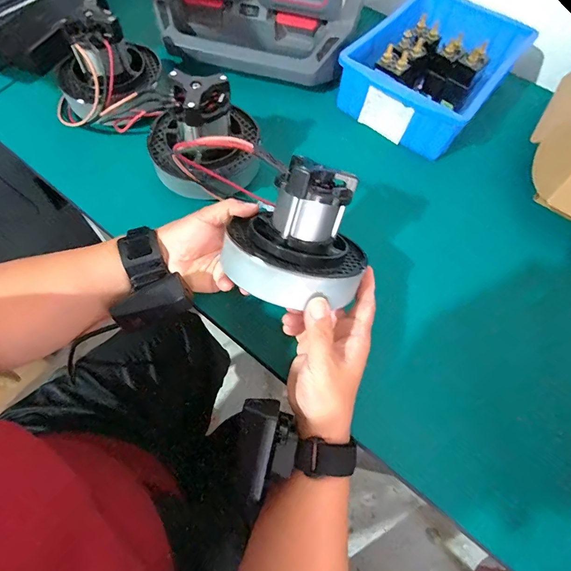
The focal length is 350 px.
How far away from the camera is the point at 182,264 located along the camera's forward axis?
13.18 inches

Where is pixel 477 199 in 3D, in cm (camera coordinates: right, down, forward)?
(24.0, -10.9, 44.6)

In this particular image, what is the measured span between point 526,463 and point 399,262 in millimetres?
215

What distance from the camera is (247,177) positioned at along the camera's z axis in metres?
0.410

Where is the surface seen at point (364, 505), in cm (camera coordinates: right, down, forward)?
(20.9, 58.6, 96.7)

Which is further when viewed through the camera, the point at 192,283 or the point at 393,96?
the point at 393,96

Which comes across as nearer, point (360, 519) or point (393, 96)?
point (393, 96)

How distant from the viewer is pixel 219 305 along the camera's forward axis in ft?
1.188

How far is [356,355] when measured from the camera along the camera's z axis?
0.287 m

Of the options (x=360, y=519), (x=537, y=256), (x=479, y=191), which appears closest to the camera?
(x=537, y=256)

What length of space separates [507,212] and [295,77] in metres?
0.331

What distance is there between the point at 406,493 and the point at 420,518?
0.064 m

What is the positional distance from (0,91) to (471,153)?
2.098 ft

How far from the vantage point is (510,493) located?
0.322 m

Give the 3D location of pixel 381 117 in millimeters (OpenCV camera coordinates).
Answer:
(126, -223, 463)

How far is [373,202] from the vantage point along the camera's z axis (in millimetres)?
421

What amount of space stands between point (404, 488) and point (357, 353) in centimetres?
88.9

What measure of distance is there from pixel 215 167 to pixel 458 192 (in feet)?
0.995

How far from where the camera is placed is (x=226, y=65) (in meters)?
0.480

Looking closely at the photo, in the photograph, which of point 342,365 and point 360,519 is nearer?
point 342,365

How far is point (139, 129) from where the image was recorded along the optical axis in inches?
17.79

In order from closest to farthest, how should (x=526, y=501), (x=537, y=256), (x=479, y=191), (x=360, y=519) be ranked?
(x=526, y=501)
(x=537, y=256)
(x=479, y=191)
(x=360, y=519)

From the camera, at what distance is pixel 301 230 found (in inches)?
11.50
